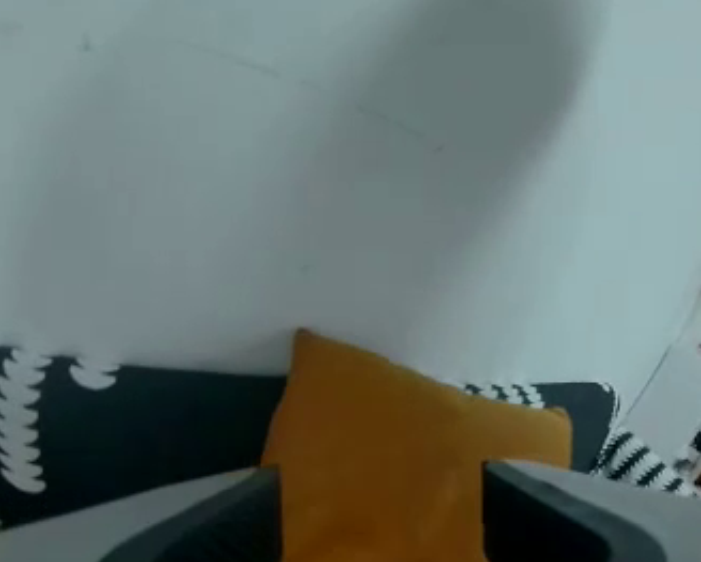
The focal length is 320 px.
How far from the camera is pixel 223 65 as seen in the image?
23.3 centimetres

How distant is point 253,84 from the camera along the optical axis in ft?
0.81

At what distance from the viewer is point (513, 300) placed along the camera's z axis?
462mm

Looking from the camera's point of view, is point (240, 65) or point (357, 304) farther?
point (357, 304)

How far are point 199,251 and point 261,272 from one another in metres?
0.06

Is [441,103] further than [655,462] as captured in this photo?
No

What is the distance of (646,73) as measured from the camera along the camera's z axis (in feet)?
1.22

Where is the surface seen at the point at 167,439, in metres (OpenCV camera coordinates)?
(-0.184, 0.152, 0.279)

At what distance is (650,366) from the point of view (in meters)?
0.94

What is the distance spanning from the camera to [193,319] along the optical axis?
0.31 m

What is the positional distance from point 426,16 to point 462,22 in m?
0.04

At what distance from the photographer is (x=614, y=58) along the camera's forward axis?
0.34 metres

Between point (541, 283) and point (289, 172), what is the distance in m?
0.42

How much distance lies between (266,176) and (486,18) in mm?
283

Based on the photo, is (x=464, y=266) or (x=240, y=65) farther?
(x=464, y=266)

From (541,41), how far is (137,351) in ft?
1.85

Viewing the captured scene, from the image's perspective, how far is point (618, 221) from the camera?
49.0cm

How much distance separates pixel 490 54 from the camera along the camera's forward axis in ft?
0.97

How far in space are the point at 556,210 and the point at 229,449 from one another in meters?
0.53

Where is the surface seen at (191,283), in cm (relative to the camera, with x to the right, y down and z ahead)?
(-15.1, 0.0, 29.5)

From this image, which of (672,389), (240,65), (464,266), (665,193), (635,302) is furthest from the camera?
(672,389)

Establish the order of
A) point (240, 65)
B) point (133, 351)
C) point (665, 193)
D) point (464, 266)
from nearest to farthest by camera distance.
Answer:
1. point (240, 65)
2. point (133, 351)
3. point (464, 266)
4. point (665, 193)

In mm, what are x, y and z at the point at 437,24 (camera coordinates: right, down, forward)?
(78, -254, 268)
